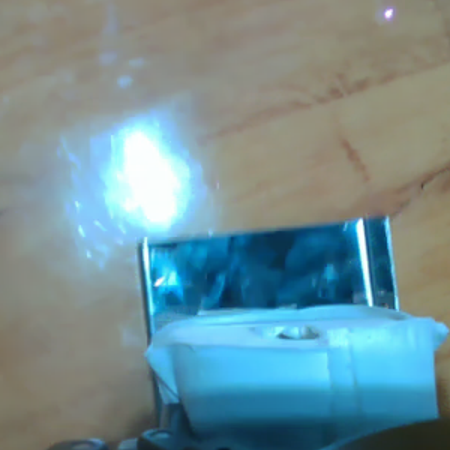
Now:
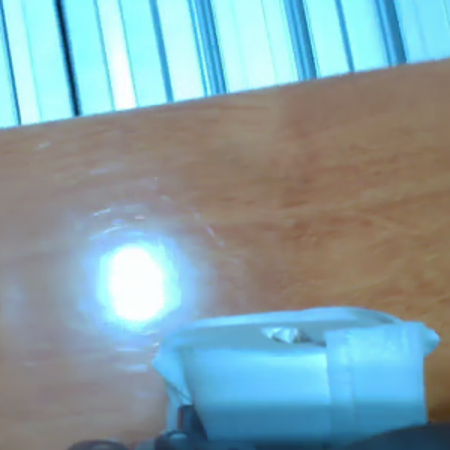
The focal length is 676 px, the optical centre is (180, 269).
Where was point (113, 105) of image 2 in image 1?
out of view
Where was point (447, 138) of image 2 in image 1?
out of view
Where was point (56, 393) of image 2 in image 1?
[230, 43]
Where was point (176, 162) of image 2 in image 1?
out of view
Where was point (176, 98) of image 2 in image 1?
out of view
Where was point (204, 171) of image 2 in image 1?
out of view
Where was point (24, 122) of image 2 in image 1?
out of view
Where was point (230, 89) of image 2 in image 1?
out of view
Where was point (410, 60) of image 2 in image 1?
out of view
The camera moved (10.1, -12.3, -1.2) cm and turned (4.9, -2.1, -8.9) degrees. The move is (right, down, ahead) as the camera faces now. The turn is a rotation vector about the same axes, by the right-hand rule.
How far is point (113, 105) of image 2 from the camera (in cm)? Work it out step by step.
Match in image 1: out of view, so can't triangulate
Depth by eye ≈ 32.7 cm
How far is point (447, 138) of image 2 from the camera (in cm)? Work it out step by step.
Match in image 1: out of view, so can't triangulate
Depth by eye ≈ 32.7 cm
